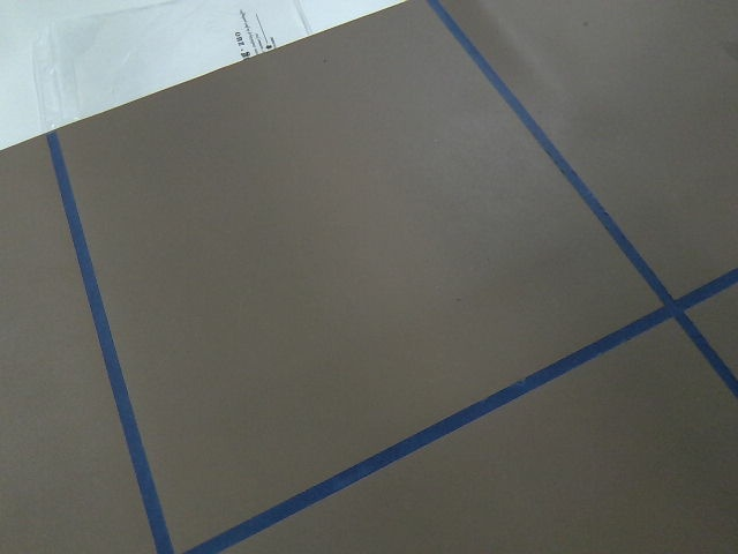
<question>How far does the spot at [400, 98] lie from the point of view of this shot (mm)?</question>
<answer>509 mm</answer>
<question>Estimate the camera's range to the spot at [442, 44]. Give it in mm.</question>
<answer>537 mm</answer>
<question>What depth would a depth sensor at the camera report for the spot at [541, 142] (mm)?</question>
<answer>481 mm</answer>
<question>Could you check which is nearer to the camera, the spot at [85, 453] or the spot at [162, 114]?</question>
<answer>the spot at [85, 453]</answer>
<question>The spot at [458, 154] — depth (mm)?</question>
<answer>479 mm</answer>
